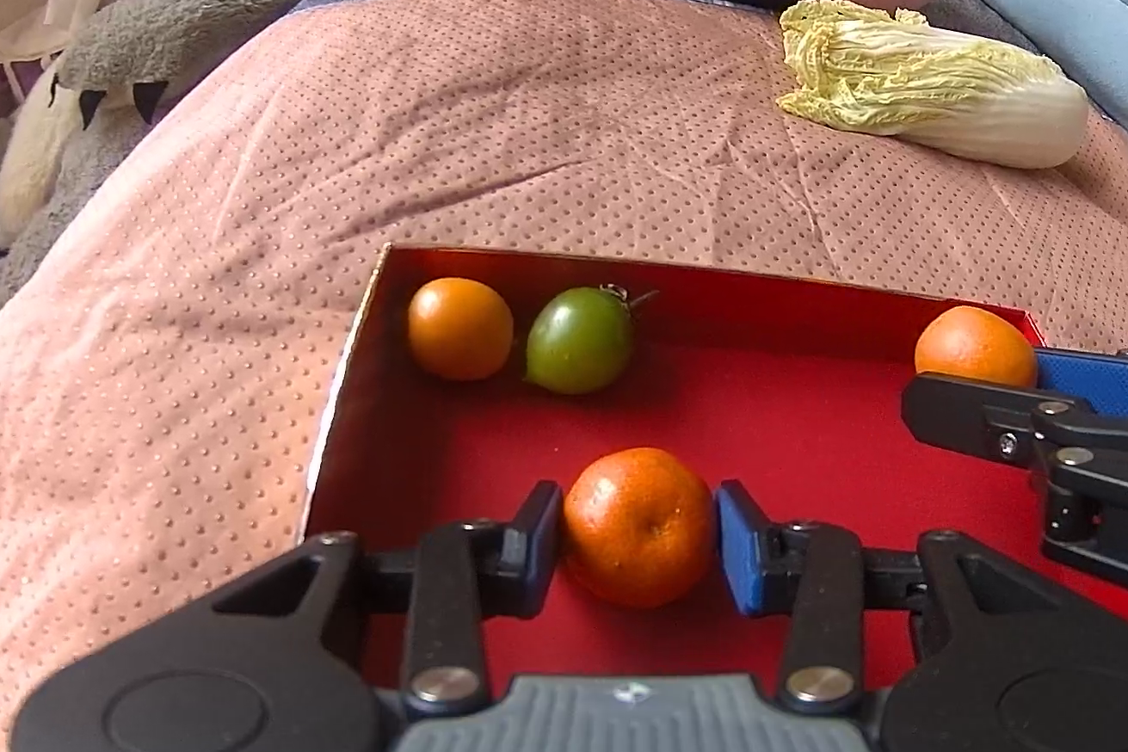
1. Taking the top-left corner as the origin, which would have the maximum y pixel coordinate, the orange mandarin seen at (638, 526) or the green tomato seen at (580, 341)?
the orange mandarin
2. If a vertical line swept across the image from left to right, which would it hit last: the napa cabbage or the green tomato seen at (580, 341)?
the napa cabbage
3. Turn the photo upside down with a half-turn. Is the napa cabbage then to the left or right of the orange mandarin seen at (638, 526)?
left
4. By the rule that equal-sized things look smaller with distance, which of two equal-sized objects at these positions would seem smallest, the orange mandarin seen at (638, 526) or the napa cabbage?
the napa cabbage
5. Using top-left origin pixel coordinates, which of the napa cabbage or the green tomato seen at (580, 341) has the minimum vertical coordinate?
the napa cabbage
